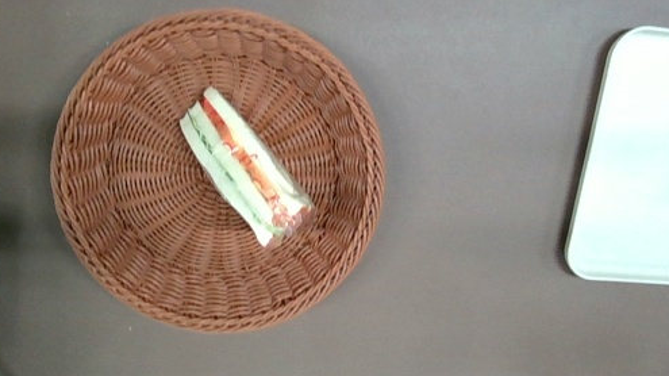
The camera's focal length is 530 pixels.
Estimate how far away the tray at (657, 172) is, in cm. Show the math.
Actual span ≈ 27.5 cm
Opposite edges: (643, 283), (660, 27)
Apparent span = √((660 − 643)² + (283 − 27)²) = 257 px
Depth = focal length × actual span ÷ apparent span = 530 × 27.5 ÷ 257 = 56.7 cm
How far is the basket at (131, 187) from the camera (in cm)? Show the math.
Actual span ≈ 29.0 cm
Opposite edges: (52, 171), (383, 171)
Apparent span = 383 − 52 = 331 px
Depth = focal length × actual span ÷ apparent span = 530 × 29.0 ÷ 331 = 46.4 cm
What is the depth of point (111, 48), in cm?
43.2
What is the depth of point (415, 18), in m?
0.50
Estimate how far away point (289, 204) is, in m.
0.40
